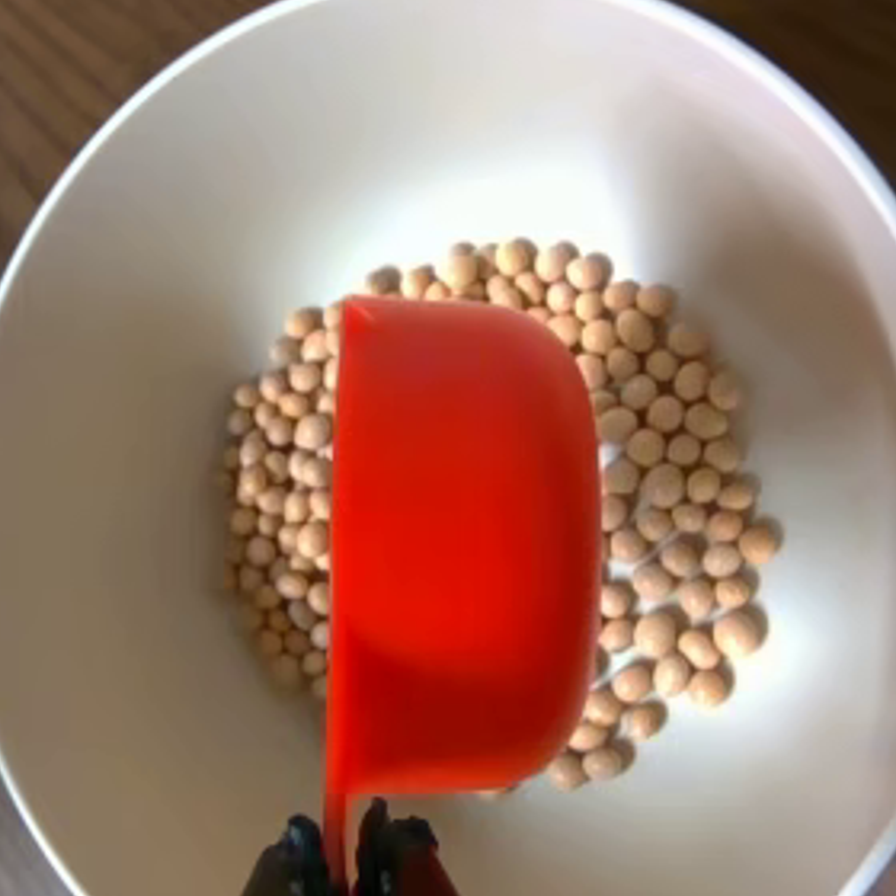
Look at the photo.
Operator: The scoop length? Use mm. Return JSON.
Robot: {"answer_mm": 49}
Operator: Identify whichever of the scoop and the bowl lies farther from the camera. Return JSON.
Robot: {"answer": "bowl"}
